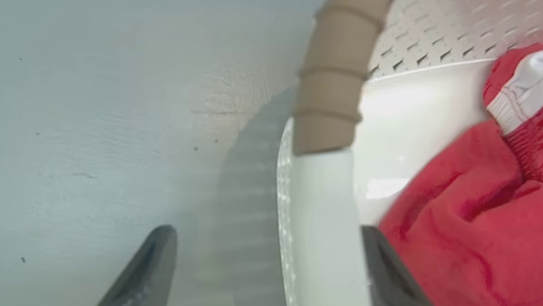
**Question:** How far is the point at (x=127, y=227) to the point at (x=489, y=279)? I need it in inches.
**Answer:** 6.2 in

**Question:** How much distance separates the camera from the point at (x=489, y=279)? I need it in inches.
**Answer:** 6.8 in

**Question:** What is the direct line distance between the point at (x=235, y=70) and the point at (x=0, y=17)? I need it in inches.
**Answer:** 4.2 in

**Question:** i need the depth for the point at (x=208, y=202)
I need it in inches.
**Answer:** 8.1 in

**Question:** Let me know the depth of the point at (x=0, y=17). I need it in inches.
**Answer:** 8.1 in

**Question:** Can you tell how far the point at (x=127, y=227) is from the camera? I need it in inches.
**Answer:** 7.9 in

